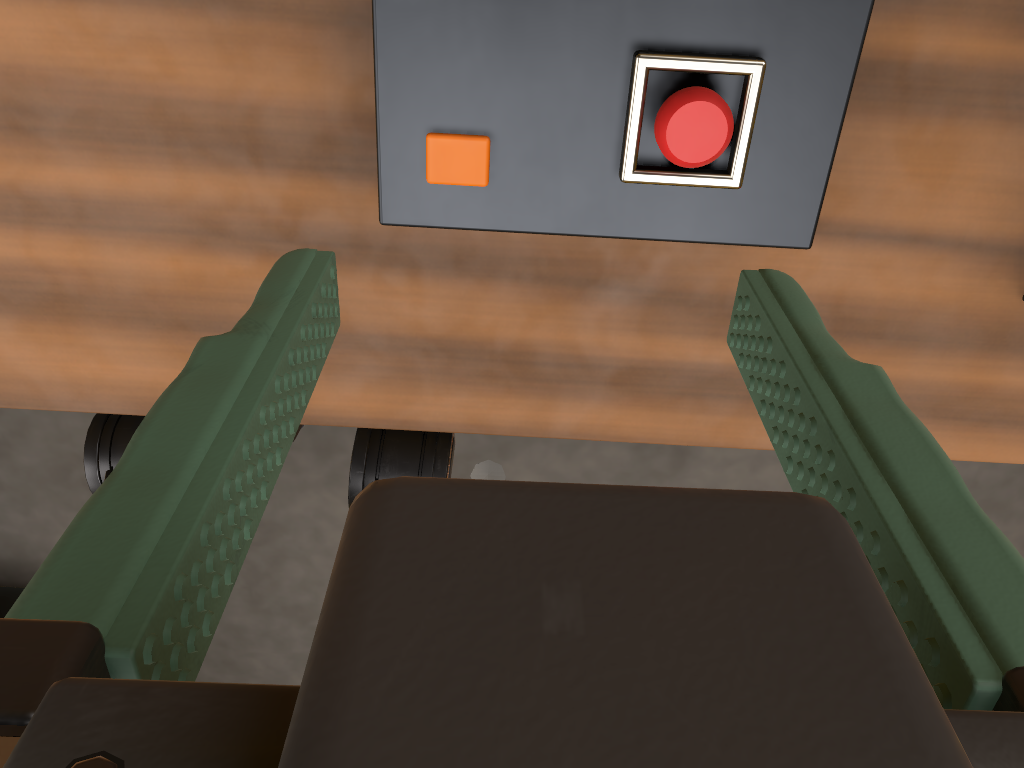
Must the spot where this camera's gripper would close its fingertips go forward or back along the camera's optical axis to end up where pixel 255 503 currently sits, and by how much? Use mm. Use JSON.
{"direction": "back", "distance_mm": 54}

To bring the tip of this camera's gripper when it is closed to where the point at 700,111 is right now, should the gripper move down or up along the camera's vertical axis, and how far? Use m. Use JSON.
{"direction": "up", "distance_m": 0.079}

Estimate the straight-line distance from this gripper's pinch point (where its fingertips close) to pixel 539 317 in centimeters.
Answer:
25.0

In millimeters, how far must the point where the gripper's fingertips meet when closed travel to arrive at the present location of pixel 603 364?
266

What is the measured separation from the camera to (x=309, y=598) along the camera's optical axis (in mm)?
1612

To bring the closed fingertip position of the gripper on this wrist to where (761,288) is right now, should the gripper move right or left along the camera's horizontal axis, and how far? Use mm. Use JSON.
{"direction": "right", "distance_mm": 43}

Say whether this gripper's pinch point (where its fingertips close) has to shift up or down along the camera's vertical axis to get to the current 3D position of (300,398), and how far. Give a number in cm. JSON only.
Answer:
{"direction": "down", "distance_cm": 2.0}

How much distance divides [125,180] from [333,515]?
117.6cm

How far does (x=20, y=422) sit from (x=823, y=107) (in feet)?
4.844

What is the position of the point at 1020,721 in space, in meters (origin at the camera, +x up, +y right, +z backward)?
(-0.026, 0.039, -0.063)

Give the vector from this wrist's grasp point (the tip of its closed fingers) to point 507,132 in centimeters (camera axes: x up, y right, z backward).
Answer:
(7.9, -0.7, -14.7)

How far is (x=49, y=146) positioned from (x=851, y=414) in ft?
1.269

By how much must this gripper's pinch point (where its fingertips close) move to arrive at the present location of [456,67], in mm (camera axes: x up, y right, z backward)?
(100, -26, -135)

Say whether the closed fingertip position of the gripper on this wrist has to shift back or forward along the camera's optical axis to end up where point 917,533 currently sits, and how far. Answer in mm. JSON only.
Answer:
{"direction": "back", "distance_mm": 70}

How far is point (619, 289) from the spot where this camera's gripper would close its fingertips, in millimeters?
247

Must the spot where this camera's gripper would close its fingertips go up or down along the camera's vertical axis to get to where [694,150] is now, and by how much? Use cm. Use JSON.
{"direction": "up", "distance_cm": 6.7}

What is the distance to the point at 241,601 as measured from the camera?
1.620 metres

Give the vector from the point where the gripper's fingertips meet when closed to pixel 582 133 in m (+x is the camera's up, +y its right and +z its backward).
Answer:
(0.079, 0.022, -0.147)

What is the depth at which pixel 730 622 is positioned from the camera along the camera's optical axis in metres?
0.042

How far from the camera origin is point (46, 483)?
1.476m
